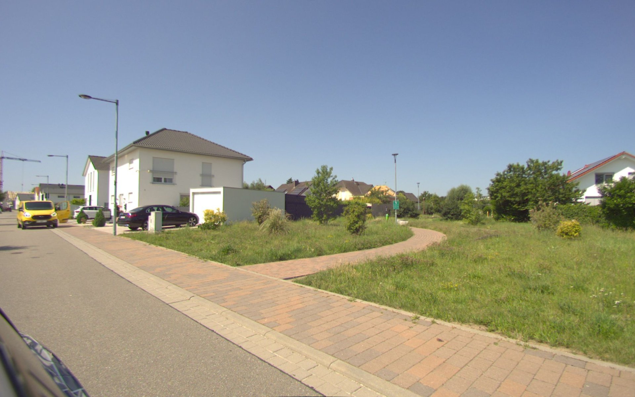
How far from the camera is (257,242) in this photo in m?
12.4

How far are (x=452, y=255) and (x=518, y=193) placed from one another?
3093 cm

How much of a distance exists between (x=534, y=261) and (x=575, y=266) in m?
0.95

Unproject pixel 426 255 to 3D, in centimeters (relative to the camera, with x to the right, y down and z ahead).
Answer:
(299, 148, 865)

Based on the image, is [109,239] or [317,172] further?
[317,172]

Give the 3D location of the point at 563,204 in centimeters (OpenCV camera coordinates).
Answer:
(2412, 70, 3175)

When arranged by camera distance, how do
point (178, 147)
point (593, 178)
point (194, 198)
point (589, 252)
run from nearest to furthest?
point (589, 252) → point (194, 198) → point (178, 147) → point (593, 178)

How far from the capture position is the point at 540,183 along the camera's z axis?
1225 inches

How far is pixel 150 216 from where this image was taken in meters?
15.5

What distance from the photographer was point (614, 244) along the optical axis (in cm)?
940

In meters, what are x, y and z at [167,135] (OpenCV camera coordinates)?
(-13.23, -5.52, 30.12)

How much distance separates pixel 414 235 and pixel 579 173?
3495cm

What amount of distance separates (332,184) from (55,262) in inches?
685

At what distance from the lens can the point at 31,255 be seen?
9758 mm

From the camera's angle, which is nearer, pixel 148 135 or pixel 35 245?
pixel 35 245

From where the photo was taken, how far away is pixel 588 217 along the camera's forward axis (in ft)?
96.6

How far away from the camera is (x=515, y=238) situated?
13577 millimetres

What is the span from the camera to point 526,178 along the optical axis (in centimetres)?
3238

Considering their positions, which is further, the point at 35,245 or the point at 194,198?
the point at 194,198

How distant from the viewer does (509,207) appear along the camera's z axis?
34657 millimetres

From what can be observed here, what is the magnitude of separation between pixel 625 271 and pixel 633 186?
98.2ft

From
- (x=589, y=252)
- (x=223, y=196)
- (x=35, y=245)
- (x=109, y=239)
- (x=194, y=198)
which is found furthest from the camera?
(x=194, y=198)

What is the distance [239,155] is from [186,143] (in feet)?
15.5
